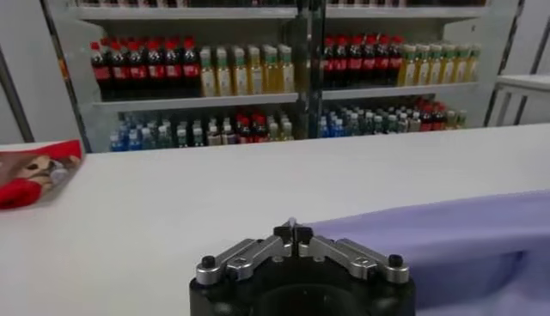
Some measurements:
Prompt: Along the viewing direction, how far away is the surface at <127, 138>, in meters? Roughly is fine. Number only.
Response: 1.32

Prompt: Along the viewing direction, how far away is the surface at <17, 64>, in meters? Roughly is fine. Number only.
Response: 1.61

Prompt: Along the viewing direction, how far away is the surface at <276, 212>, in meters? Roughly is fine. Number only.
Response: 0.35

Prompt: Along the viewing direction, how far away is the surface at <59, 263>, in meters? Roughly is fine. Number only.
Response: 0.28

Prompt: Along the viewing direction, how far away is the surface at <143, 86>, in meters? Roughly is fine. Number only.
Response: 1.21

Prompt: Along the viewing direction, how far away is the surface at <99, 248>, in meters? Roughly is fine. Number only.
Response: 0.29

